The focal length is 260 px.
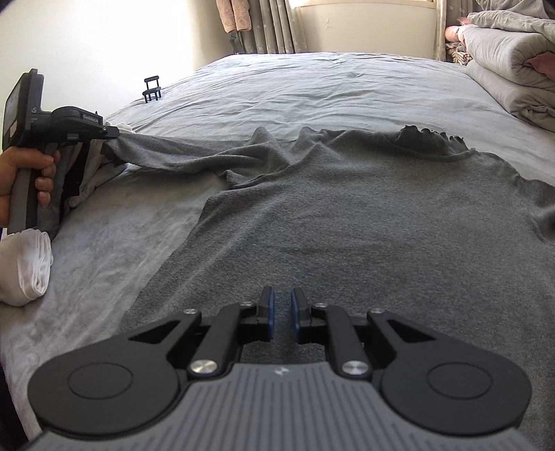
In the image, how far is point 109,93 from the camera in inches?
54.01

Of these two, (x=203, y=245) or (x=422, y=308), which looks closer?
(x=422, y=308)

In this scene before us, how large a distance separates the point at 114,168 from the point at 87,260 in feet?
0.717

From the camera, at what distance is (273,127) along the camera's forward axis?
0.399m

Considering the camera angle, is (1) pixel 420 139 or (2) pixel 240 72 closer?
(1) pixel 420 139

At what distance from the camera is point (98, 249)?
0.803ft

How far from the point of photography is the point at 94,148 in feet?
1.087

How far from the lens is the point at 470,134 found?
316mm

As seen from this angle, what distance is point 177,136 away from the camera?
0.456 meters

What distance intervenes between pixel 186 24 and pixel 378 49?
5.807ft

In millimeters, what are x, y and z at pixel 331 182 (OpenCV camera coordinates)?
(54, -49, 258)

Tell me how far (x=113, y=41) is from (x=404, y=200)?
6.956 feet

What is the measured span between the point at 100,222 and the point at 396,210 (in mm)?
355

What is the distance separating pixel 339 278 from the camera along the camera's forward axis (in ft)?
0.575

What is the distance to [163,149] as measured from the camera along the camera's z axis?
342 millimetres

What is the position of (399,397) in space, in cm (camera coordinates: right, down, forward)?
(2.6, 3.6, 4.3)

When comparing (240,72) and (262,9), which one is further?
(262,9)

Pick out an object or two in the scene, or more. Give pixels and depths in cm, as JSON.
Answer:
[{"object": "dark grey knit sweater", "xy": [347, 215], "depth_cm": 21.9}]
